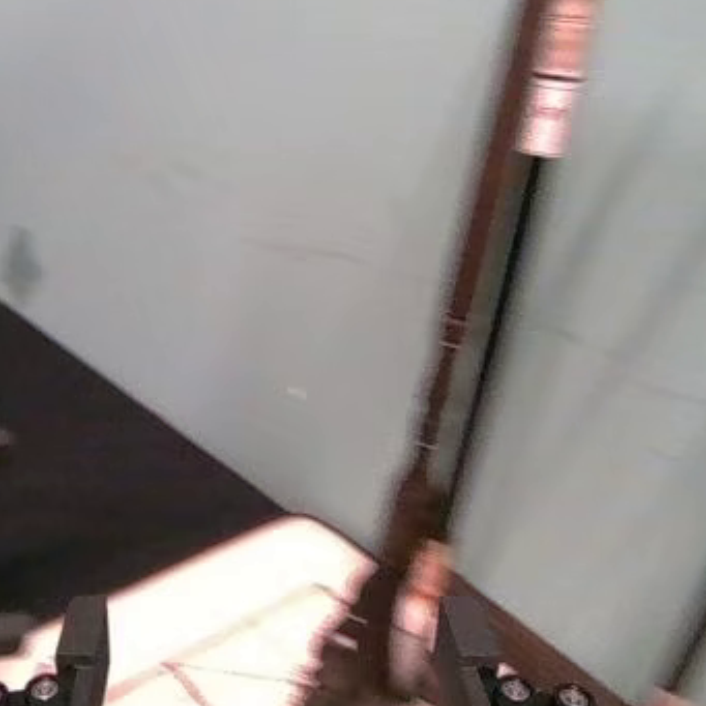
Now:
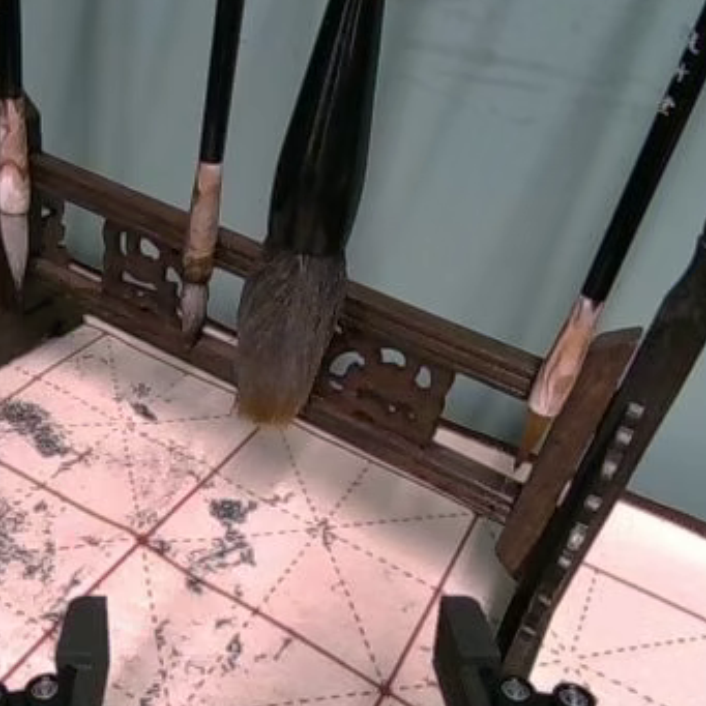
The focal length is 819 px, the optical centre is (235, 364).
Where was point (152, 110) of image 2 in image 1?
[546, 492]
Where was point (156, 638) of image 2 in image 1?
out of view
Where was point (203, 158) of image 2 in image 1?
[660, 684]
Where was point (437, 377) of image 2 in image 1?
out of view
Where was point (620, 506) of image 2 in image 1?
out of view
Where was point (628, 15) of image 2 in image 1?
out of view
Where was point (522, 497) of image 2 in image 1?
out of view
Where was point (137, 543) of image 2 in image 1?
out of view
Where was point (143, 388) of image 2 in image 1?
out of view
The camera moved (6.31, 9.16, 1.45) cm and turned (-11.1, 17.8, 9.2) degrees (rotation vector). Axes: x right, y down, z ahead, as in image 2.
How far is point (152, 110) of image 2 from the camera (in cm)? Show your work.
In image 1: (546, 492)
Lens distortion: small
Without the rotation = (546, 492) rotated by (11.1, -17.8, -9.2) degrees = (280, 301)
Disparity in y = 301 - 110 = 191 px
Pixels from centre = 301 - 364 = -63 px
Depth = (focal length · move down - pixels from centre · move ahead) / disparity = (819 · 9.16 - (-63) · 1.45) / 191 = (7502.04 - (-91.35)) / 191 = 7593.39 / 191 = 39.8 cm
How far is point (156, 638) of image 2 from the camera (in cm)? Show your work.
In image 1: out of view, so can't triangulate
Depth ≈ 26.6 cm
